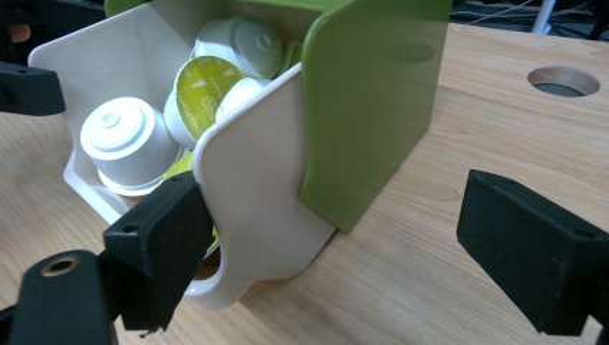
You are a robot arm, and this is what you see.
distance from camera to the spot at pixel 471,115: 9.8 in
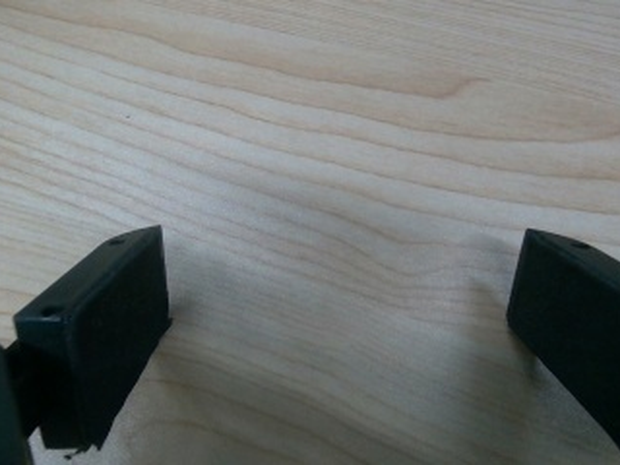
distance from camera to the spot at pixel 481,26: 5.9 in
